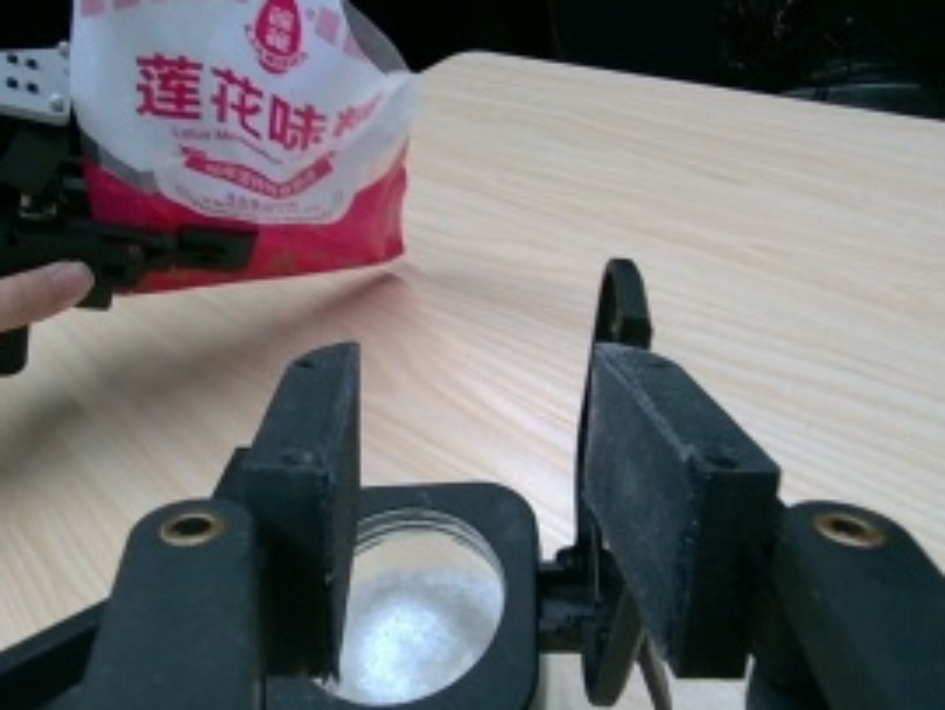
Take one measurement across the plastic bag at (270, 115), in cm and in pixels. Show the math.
True size ≈ 14.6 cm
Edge pixels: (75, 115), (411, 115)
Size in pixels = 411 - 75 = 336 px
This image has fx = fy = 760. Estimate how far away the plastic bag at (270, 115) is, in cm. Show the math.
Depth = focal length · true size / size in pixels = 760 · 14.6 / 336 = 33.0 cm
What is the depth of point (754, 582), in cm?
7.3
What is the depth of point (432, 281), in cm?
44.0
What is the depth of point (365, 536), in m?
0.219
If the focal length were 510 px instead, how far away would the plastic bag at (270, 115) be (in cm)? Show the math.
Depth = focal length · true size / size in pixels = 510 · 14.6 / 336 = 22.2 cm
